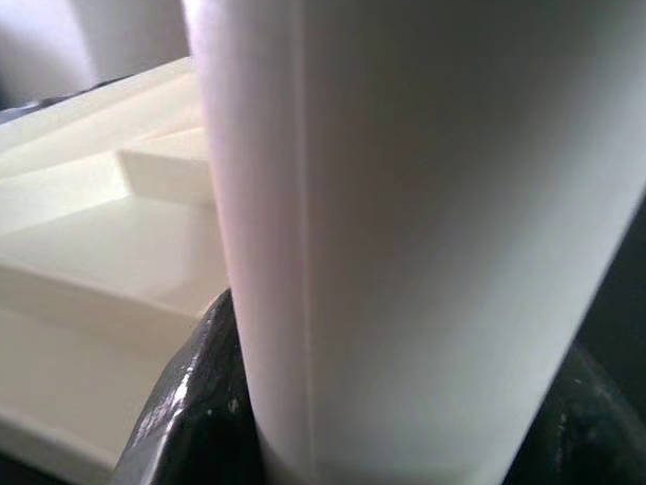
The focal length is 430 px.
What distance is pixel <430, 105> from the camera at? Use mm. 41 mm
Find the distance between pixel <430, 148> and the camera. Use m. 0.043 m
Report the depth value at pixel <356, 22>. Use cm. 3.9 cm
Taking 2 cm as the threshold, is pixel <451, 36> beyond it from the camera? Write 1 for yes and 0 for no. 1
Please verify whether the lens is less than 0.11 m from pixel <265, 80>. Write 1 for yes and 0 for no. 1
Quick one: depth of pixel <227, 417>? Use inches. 2.3 in
